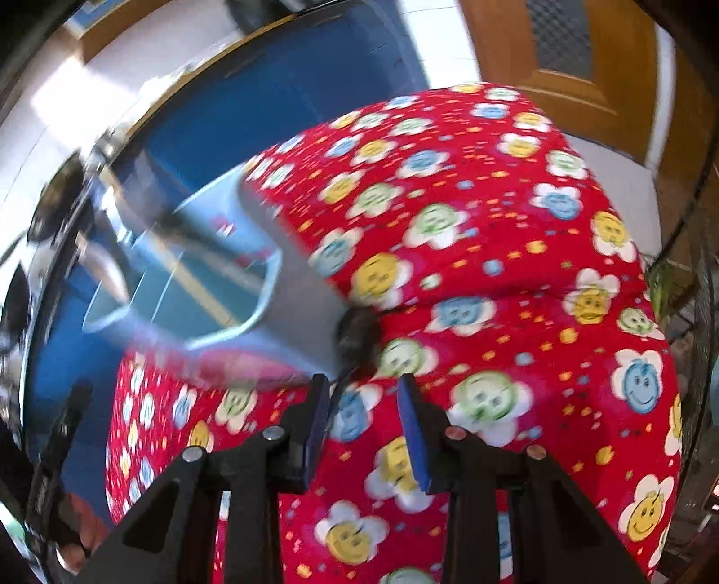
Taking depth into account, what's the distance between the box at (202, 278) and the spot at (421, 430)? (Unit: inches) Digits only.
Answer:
5.1
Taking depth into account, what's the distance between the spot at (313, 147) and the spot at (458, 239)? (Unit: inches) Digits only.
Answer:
9.0
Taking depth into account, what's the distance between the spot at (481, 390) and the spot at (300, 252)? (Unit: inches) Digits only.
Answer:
4.3
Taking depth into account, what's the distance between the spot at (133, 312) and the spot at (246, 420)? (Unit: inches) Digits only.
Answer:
4.3
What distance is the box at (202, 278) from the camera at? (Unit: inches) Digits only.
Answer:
5.2
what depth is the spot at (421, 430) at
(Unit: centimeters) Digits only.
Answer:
8.3
